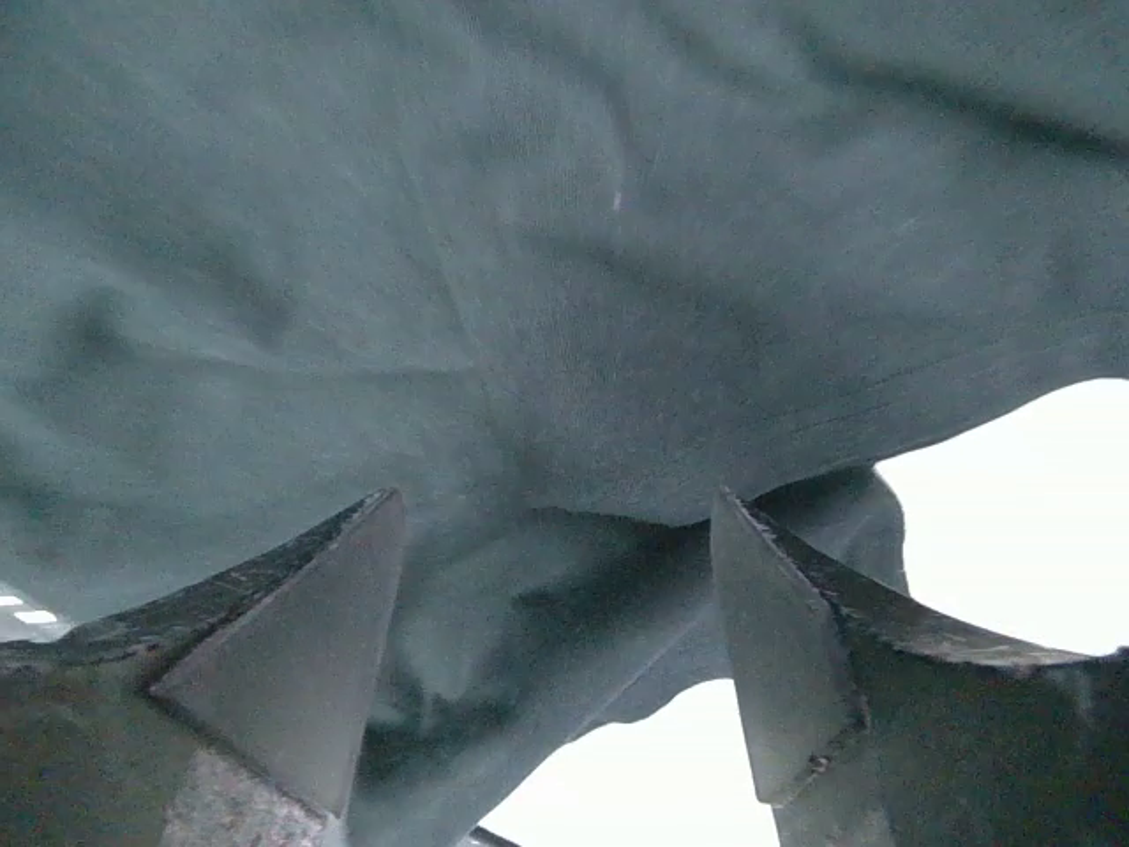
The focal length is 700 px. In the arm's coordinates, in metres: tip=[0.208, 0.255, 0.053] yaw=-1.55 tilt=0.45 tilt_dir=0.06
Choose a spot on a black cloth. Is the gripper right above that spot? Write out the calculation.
Black cloth: at (554, 269)
Spot straight below the gripper: (564, 421)
Offset right in the picture ~ -0.001 m
Offset up in the picture ~ 0.042 m
Picture right, in the arm's axes = (cos(yaw), sin(yaw)) = (cos(-1.55), sin(-1.55)) = (0.021, -1.000)
Picture up, in the arm's axes = (-sin(yaw), cos(yaw)) = (1.000, 0.021)
Move = offset right * picture right + offset up * picture up = -0.001 * (0.021, -1.000) + 0.042 * (1.000, 0.021) = (0.042, 0.002) m
Goal = tip + move = (0.208, 0.255) + (0.042, 0.002) = (0.250, 0.257) m
Distance to move = sqrt(0.042**2 + 0.002**2) = 0.042 m
Lined up (within 0.02 m)? 0.042 >= 0.02, so no
